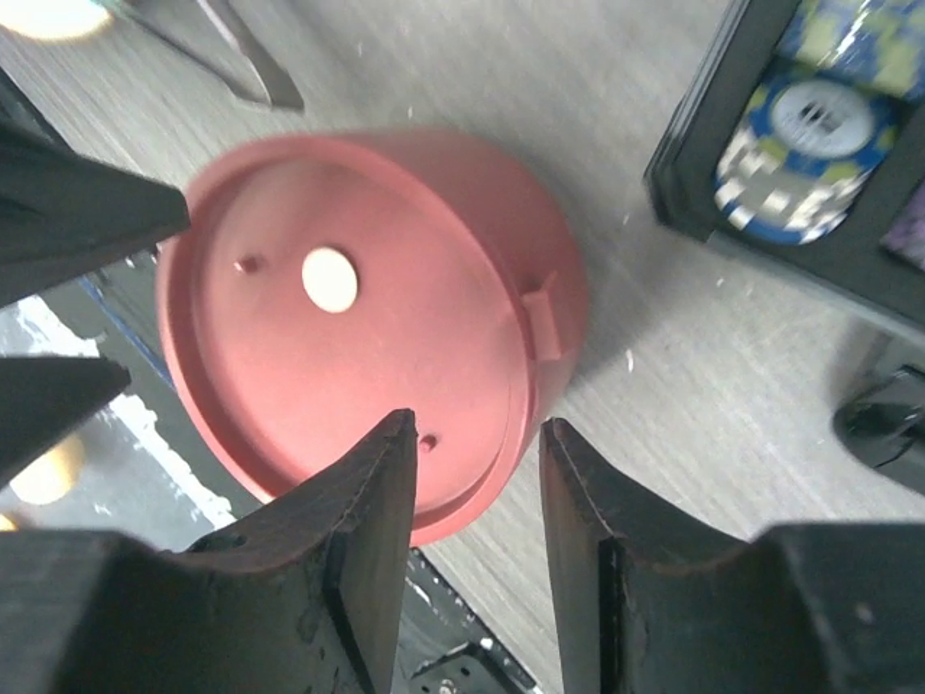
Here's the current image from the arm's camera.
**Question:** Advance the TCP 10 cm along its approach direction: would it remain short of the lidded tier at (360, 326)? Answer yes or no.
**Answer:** no

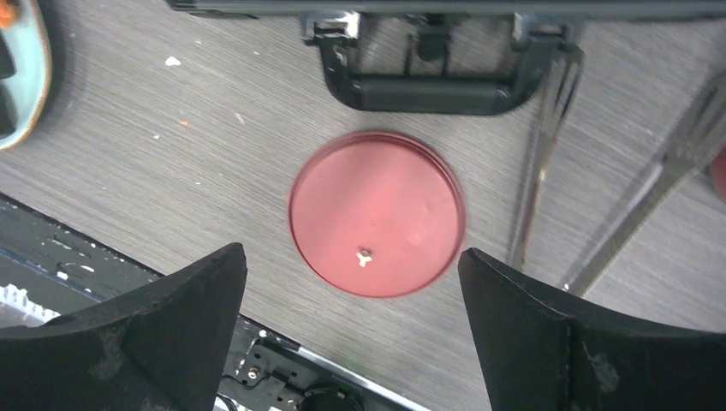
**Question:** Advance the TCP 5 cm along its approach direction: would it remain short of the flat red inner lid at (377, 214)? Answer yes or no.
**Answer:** yes

